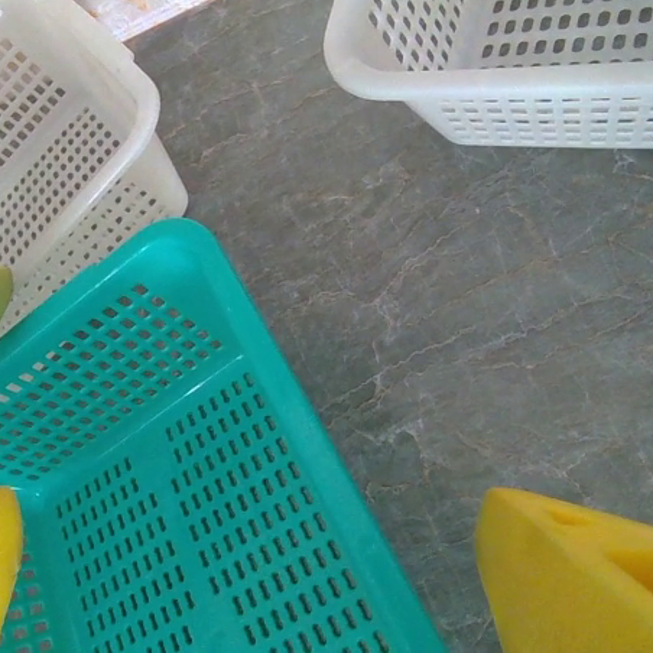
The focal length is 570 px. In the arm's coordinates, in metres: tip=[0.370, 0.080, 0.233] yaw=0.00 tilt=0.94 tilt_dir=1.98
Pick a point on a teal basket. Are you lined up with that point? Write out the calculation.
Teal basket: pixel (140, 393)
Where the gripper would land if lowered straight down: (463, 523)
Offset right in the image ≈ -0.176 m
Offset up in the image ≈ 0.075 m
Image right, in the arm's axes = (cos(yaw), sin(yaw)) = (cos(0.00), sin(0.00)) = (1.000, 0.000)
Image up, in the arm's axes = (-sin(yaw), cos(yaw)) = (0.000, 1.000)
Move = offset right × image right + offset up × image up = -0.176 × (1.000, 0.000) + 0.075 × (0.000, 1.000) = (-0.176, 0.075) m
Goal = tip + move = (0.370, 0.080) + (-0.176, 0.075) = (0.194, 0.155) m
Length of the move = √((-0.176)² + 0.075²) = 0.191 m
Lined up (within 0.02 m)? 0.191 ≥ 0.02, so no
